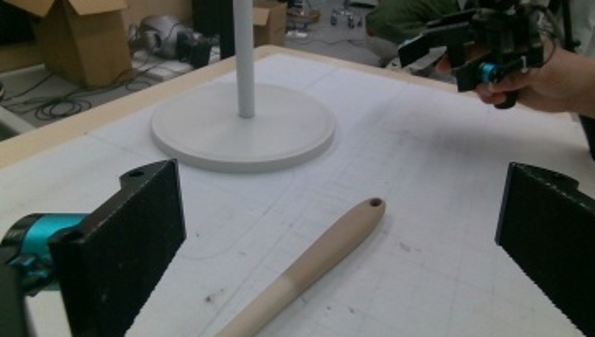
<question>Verify: pixel (306, 204) has smaller depth from the camera than pixel (131, 83).</question>
<answer>Yes.</answer>
<question>Verify: pixel (88, 161) has smaller depth from the camera than pixel (412, 142).</question>
<answer>Yes.</answer>
<question>Verify: pixel (461, 45) has smaller depth from the camera than pixel (544, 311).</question>
<answer>No.</answer>
<question>i need the depth for pixel (119, 80)
In inches, please. Number only.</question>
<answer>83.6</answer>
<question>Compute the norm of the vector from pixel (119, 80) to pixel (88, 161). In inches, please. Number only.</question>
<answer>80.4</answer>
<question>Using depth, how far is pixel (306, 204) from pixel (131, 83) (inches)? Number only.</question>
<answer>84.4</answer>
<question>how far is pixel (412, 142) from pixel (461, 45) in real life
In inches, please. Number only.</question>
<answer>4.6</answer>
